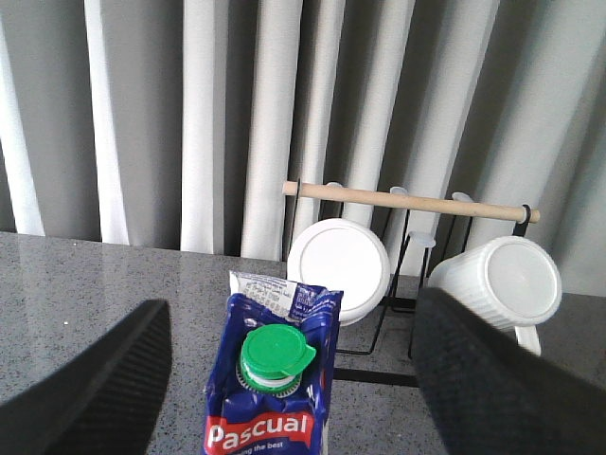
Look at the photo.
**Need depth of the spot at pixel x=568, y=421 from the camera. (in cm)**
6.4 cm

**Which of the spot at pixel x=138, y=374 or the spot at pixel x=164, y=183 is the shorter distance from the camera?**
the spot at pixel x=138, y=374

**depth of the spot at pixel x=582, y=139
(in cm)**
60.3 cm

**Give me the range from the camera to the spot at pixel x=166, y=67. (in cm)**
56.2 cm

